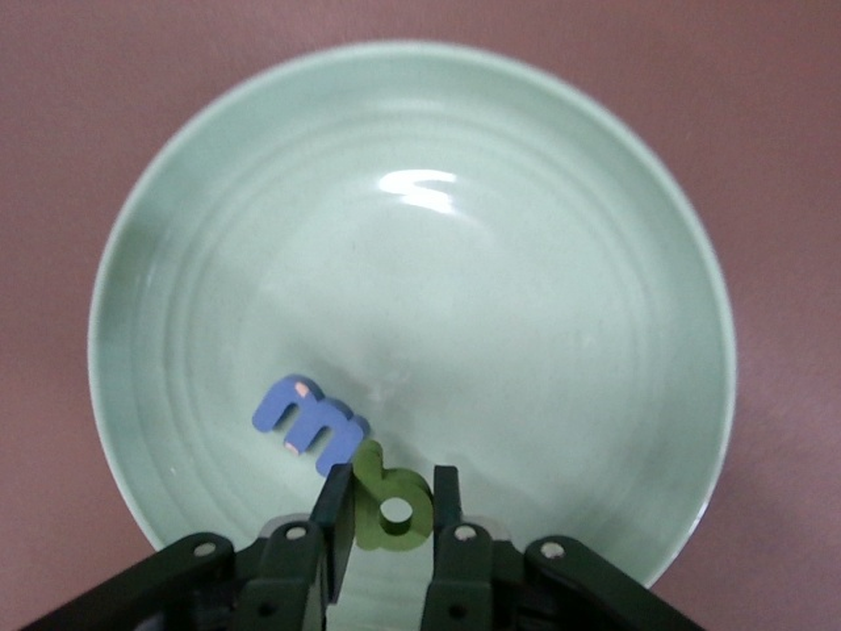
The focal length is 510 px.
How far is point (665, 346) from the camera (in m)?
0.160
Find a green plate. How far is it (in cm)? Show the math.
Pixel: (526, 197)
Edges: (98, 280), (732, 329)
Apparent size = sqrt((732 - 98)^2 + (329 - 280)^2) = 636 px
True size: about 19.0 cm
Depth = focal length * true size / apparent size = 510 * 19.0 / 636 = 15.2 cm
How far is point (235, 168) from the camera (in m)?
0.164
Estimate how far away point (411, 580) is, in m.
0.184
